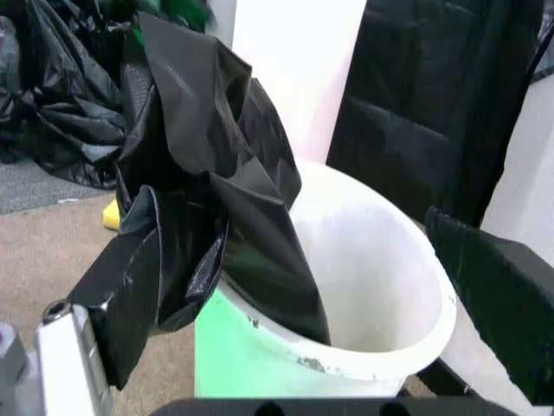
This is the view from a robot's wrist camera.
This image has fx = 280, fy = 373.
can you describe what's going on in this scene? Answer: a gripper is holding a crumpled sheet of black plastic, part of which hangs into an open bin with a white inside and a light green outside. more black plastic is piled up in the background on the left, and the floor looks brownish. a small bit of something yellow peeks out behind the plastic being held.
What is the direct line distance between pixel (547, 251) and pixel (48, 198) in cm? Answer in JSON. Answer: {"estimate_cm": 95.1}
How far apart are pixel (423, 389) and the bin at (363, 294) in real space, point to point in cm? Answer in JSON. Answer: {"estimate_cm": 27.5}
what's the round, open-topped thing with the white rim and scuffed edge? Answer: a bin or bucket
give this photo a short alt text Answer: a robot gripper holds a black plastic bag over the rim of a white and green bin.
